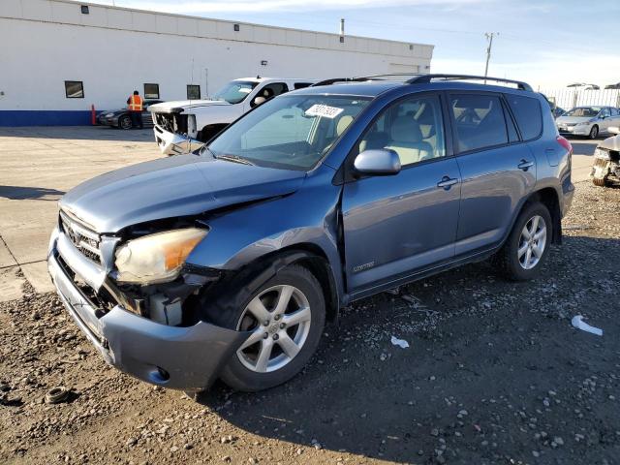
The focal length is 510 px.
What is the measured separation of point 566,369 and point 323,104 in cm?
257

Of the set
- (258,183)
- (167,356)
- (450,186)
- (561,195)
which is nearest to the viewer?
(167,356)

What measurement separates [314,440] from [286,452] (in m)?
0.18

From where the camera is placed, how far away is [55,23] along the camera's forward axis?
25453 mm

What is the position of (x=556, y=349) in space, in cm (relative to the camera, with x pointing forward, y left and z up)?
(368, -180, -85)

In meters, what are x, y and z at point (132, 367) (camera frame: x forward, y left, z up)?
(2.61, 0.92, -0.70)

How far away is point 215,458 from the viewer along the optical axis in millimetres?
2557

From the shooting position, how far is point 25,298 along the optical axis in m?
4.27

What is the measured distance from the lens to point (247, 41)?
31469mm

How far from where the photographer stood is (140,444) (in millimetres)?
2643

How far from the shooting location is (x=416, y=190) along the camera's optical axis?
3.64 m

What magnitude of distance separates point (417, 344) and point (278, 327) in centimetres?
122

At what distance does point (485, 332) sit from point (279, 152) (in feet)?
6.87

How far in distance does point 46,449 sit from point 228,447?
92 centimetres

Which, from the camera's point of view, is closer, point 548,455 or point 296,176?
point 548,455

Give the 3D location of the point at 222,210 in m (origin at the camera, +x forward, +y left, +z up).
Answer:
(2.79, 0.48, 0.12)

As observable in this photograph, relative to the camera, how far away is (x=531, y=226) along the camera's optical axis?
192 inches

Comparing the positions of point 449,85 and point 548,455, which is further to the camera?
point 449,85

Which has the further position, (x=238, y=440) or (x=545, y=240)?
(x=545, y=240)

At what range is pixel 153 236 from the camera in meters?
2.64

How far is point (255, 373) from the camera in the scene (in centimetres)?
297

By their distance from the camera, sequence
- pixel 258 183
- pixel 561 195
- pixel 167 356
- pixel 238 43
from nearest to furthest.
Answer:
pixel 167 356 → pixel 258 183 → pixel 561 195 → pixel 238 43

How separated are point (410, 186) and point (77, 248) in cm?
224
